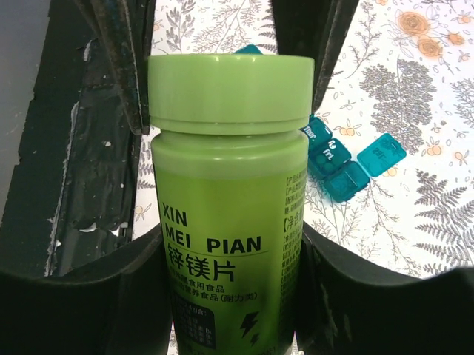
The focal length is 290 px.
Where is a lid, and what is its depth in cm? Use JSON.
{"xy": [203, 94], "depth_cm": 6.7}
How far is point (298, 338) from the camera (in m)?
0.116
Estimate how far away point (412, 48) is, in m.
0.359
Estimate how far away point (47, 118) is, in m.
0.323
